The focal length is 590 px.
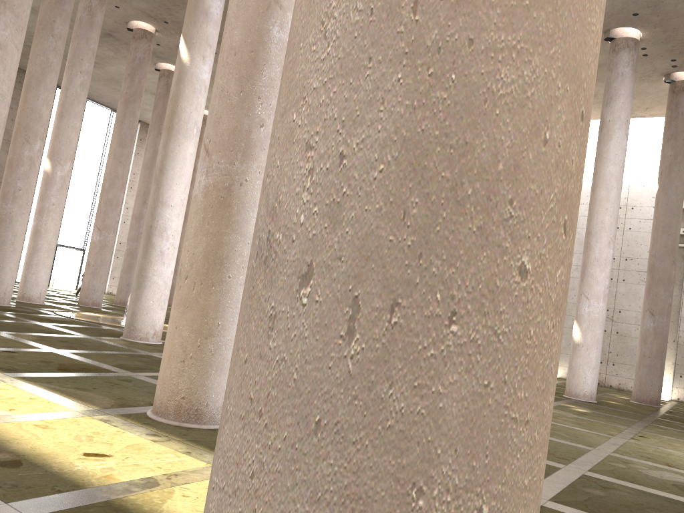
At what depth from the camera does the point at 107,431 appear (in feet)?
17.0

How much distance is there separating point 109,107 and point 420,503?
3635 centimetres

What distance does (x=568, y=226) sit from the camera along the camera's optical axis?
1306 mm

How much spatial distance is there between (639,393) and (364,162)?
19.7 metres

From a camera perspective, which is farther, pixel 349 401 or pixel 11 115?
pixel 11 115

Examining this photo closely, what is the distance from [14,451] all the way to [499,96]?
4.38 meters

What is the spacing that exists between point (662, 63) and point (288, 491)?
2105 centimetres

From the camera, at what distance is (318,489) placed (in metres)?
1.13

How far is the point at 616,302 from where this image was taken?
23.7 meters

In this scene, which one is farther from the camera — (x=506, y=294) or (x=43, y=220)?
(x=43, y=220)

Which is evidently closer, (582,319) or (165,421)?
(165,421)

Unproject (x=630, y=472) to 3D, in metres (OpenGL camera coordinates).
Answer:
(3.49, -2.61, -7.16)

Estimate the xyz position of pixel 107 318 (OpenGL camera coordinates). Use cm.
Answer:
(-687, -181, -1732)

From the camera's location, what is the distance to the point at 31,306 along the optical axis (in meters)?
17.2

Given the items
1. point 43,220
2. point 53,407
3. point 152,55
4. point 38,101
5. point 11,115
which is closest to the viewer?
point 53,407

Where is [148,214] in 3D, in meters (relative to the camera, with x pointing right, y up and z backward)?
(-4.18, 0.90, -12.80)

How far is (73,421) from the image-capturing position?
5.30 meters

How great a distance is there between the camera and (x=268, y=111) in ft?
20.4

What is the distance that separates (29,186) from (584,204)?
20.7m

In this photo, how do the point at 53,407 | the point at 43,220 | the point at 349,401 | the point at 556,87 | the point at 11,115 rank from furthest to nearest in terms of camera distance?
the point at 11,115
the point at 43,220
the point at 53,407
the point at 556,87
the point at 349,401

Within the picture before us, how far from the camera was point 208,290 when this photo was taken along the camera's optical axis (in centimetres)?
594

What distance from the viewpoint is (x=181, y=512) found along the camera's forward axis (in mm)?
3615

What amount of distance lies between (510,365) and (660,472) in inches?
304
